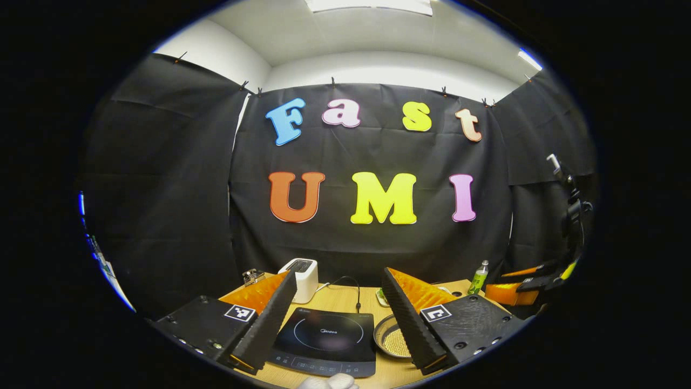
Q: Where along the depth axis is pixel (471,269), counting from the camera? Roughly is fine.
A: Looks like 0.72 metres.
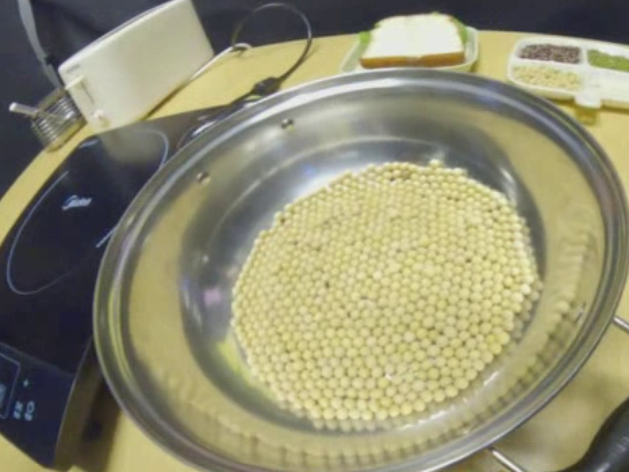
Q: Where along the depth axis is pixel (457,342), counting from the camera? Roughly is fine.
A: Looks like 0.19 metres.
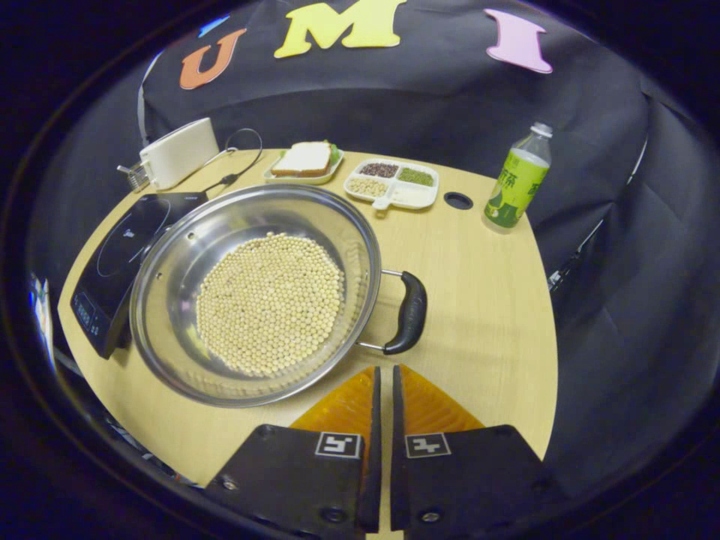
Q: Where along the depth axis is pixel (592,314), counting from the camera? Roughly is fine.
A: Looks like 0.47 metres.
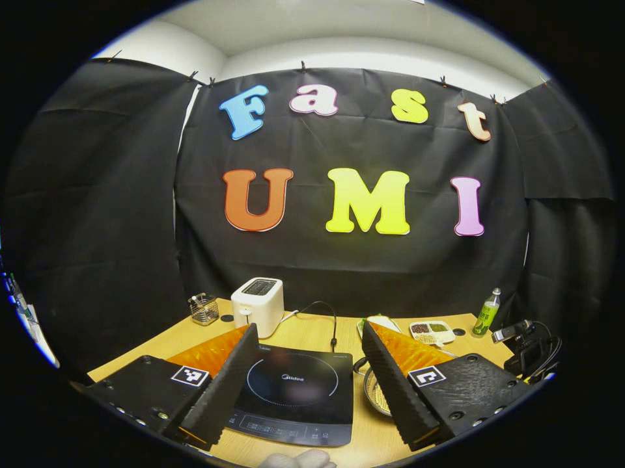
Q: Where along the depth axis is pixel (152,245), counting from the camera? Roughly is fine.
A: Looks like 0.68 metres.
